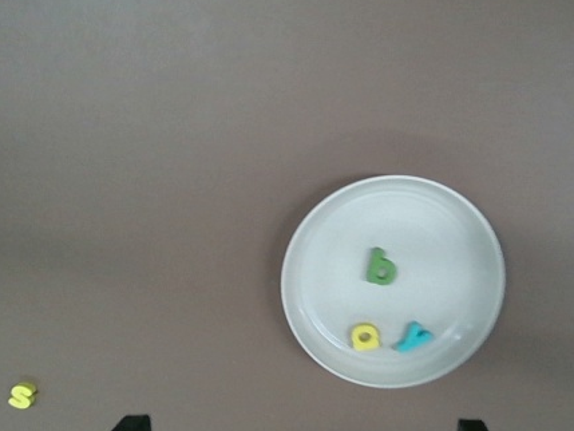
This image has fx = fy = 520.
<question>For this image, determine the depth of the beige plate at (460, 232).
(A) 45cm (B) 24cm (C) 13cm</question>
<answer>A</answer>
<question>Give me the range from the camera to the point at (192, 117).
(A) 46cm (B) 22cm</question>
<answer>A</answer>
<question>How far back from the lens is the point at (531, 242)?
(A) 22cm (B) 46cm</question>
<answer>B</answer>
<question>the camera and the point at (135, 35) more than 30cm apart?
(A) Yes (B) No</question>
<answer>A</answer>
